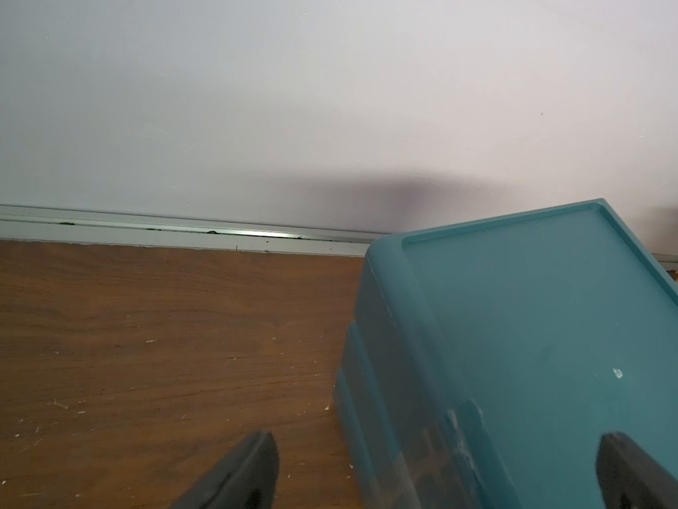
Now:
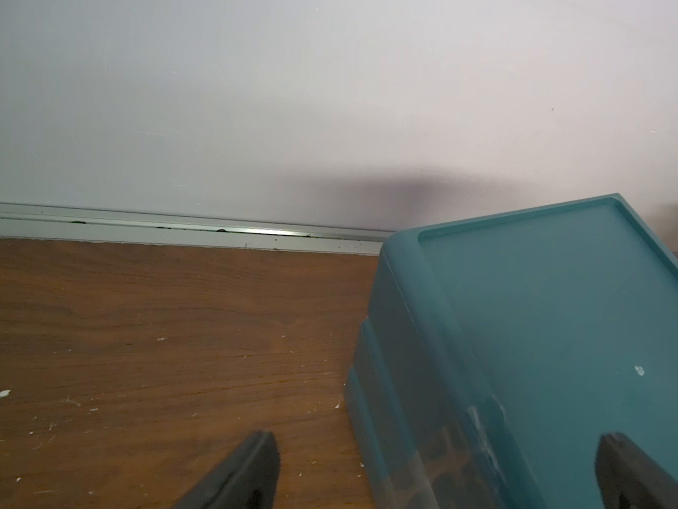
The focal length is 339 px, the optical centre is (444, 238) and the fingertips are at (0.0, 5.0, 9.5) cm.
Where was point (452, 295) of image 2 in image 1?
[434, 299]
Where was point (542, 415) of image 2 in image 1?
[520, 417]
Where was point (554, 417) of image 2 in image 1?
[532, 419]
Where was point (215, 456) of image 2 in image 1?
[207, 458]
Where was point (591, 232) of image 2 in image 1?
[574, 237]
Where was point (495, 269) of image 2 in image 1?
[477, 274]
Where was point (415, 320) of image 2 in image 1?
[396, 324]
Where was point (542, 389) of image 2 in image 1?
[520, 392]
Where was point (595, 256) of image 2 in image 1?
[577, 261]
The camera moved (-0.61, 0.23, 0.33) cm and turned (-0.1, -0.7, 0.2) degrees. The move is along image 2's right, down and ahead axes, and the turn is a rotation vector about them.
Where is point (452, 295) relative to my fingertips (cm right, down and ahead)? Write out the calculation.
Same point in image 1: (434, 299)
Lens distortion: small
Corrected for the turn = (434, 299) rotated by (0.1, 0.7, -0.2) degrees = (438, 298)
Disparity in x = 438 - 452 = -14 px
Pixels from centre = 438 - 444 = -6 px
Depth = (focal length * move right - pixels from centre * move ahead) / disparity = (339 * (-0.61) - (-6) * 0.33) / (-14) = (-206.79 - (-1.98)) / (-14) = -204.81 / (-14) = 14.6 cm
Right of the camera ~ 0.4 cm
Down from the camera ~ 2.3 cm
From the fingertips = (right, down, depth) - fingertips = (0.4, 2.3, 14.6) - (0.0, 5.0, 9.5) = (0.4, -2.7, 5.1) cm
Would the fingertips close on that exact spot? no
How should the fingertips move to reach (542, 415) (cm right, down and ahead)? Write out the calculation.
Same point in image 1: (520, 417)
Lens distortion: small
Corrected for the turn = (520, 417) rotated by (0.1, 0.7, -0.2) degrees = (525, 416)
Disparity in x = 525 - 542 = -17 px
Pixels from centre = 525 - 444 = 81 px
Depth = (focal length * move right - pixels from centre * move ahead) / disparity = (339 * (-0.61) - 81 * 0.33) / (-17) = (-206.79 - 26.73) / (-17) = -233.52 / (-17) = 13.7 cm
Right of the camera ~ 4.0 cm
Down from the camera ~ 6.7 cm
From the fingertips = (right, down, depth) - fingertips = (4.0, 6.7, 13.7) - (0.0, 5.0, 9.5) = (4.0, 1.7, 4.2) cm
Would the fingertips close on that exact spot? no
